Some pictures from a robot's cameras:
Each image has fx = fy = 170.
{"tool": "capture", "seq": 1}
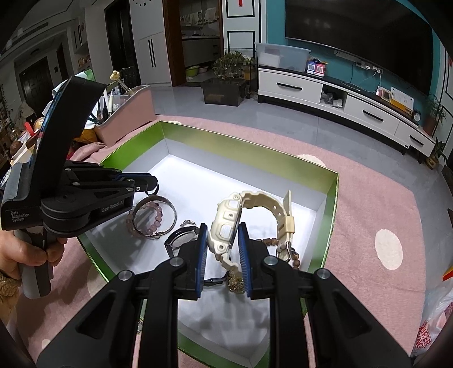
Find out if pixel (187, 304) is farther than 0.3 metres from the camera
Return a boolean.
false
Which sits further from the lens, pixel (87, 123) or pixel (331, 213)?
pixel (87, 123)
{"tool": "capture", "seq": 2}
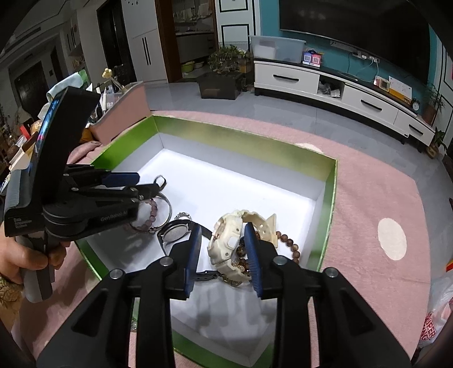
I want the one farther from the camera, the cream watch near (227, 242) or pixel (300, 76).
pixel (300, 76)
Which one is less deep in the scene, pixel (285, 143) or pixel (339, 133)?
pixel (285, 143)
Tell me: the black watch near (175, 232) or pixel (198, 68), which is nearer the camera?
black watch near (175, 232)
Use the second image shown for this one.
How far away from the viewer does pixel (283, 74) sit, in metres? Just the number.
1.273
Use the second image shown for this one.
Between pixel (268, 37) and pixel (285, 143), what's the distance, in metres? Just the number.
1.550
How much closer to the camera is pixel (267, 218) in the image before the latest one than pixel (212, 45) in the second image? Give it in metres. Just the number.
2.573
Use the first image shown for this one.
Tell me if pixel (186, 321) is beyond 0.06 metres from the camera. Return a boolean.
true
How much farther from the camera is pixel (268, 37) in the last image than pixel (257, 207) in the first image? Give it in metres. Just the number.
0.848
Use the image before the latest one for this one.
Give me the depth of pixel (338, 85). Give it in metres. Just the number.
1.073
